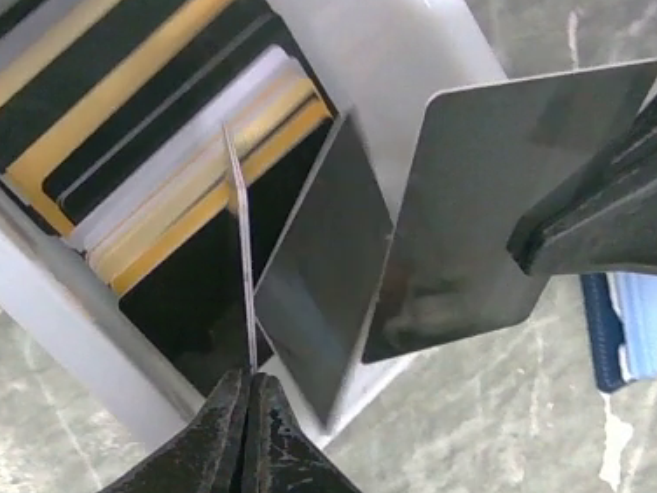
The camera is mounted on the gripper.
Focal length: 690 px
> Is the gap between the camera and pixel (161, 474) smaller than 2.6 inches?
no
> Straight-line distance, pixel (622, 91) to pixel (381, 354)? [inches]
3.2 inches
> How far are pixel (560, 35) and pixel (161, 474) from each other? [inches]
9.6 inches
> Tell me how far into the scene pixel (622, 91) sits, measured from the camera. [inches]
5.8 inches
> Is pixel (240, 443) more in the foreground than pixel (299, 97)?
yes
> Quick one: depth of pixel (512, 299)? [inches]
7.3 inches
